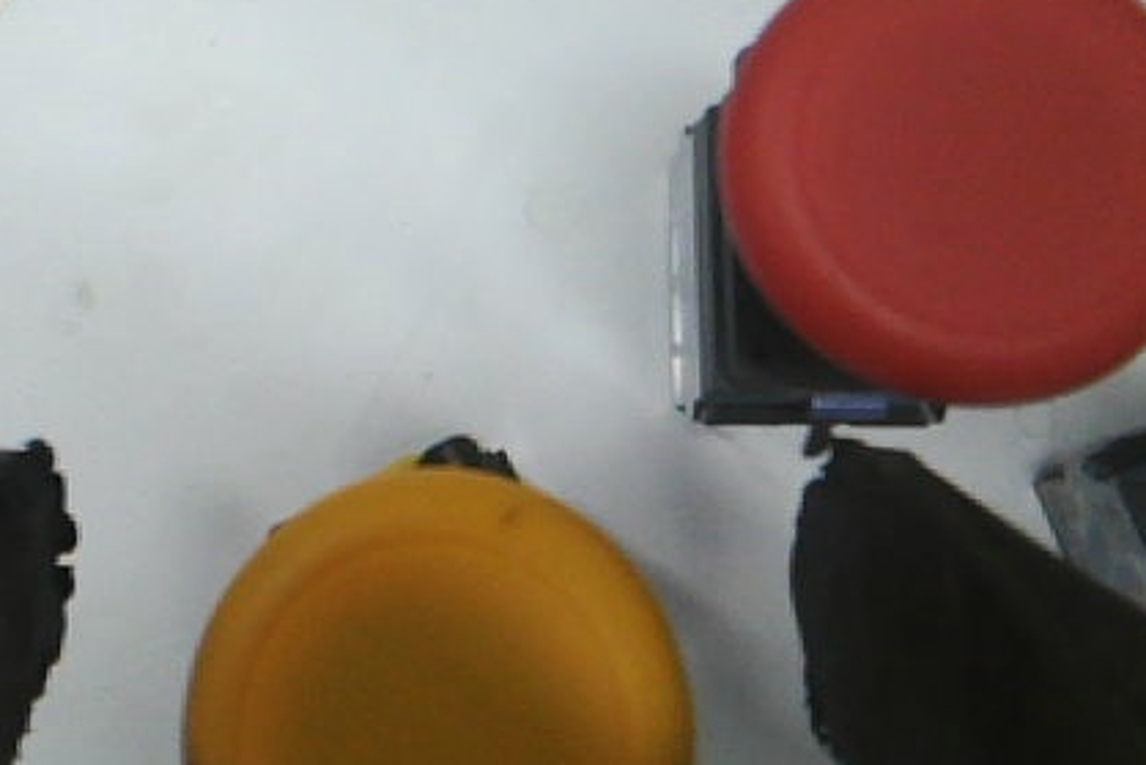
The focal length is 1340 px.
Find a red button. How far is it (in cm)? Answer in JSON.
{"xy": [969, 168], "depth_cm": 10.5}
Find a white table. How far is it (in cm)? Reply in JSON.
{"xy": [349, 39], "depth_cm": 18.9}
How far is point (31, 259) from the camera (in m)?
0.185
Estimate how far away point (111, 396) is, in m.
0.181
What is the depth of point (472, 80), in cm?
18.7
